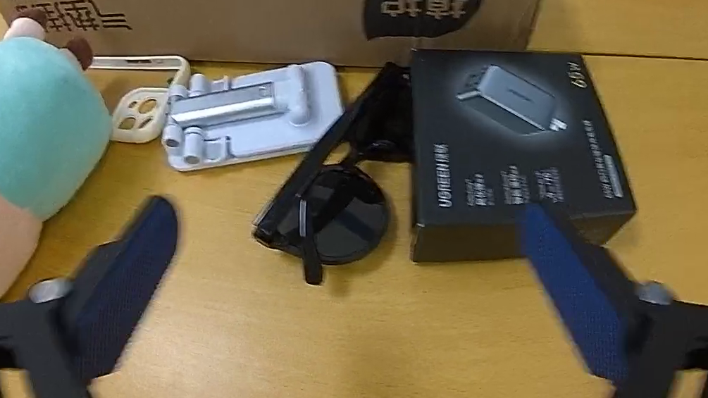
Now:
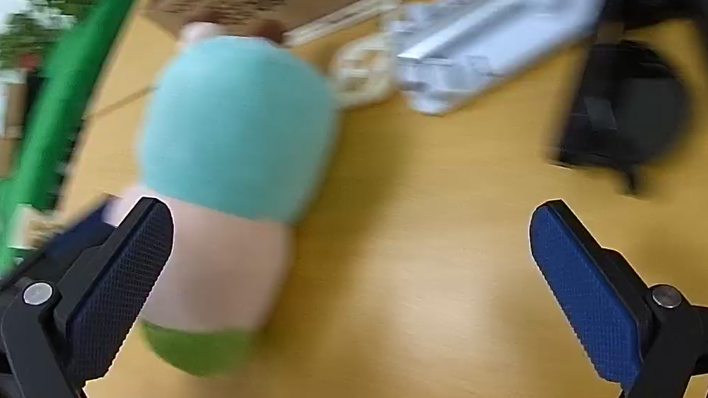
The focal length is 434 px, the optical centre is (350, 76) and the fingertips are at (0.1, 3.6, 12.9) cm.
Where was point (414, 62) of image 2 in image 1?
[175, 123]
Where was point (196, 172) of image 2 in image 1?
out of view
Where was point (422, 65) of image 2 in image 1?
[180, 128]
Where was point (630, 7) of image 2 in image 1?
[366, 140]
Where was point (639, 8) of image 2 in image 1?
[372, 143]
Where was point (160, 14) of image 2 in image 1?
out of view
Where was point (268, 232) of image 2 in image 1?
[24, 221]
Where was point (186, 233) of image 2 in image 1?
out of view
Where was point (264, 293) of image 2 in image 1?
[9, 272]
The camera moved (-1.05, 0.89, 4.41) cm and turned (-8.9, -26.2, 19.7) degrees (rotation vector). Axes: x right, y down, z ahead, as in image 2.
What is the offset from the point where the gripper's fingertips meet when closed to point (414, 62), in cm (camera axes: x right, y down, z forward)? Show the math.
Same point in image 1: (175, 123)
Lens distortion: too large to triangulate
Depth ≈ 21.2 cm
Right of the camera = (x - centre x) · depth / focal length = (414 - 350) · 21.2 / 434 = 3.1 cm
Down from the camera = (y - centre y) · depth / focal length = (62 - 76) · 21.2 / 434 = -0.7 cm
From the fingertips = (right, down, depth) - fingertips = (3.1, -0.7, 21.2) - (0.1, 3.6, 12.9) = (3.0, -4.3, 8.3) cm
Between the fingers? no
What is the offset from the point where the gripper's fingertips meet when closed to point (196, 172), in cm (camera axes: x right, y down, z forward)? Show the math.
Same point in image 1: out of view, so can't triangulate
Depth ≈ 18.2 cm
Right of the camera ≈ -6.9 cm
Down from the camera ≈ 4.3 cm
From the fingertips = (right, down, depth) - fingertips = (-6.9, 4.3, 18.2) - (0.1, 3.6, 12.9) = (-7.0, 0.7, 5.3) cm
Between the fingers? no
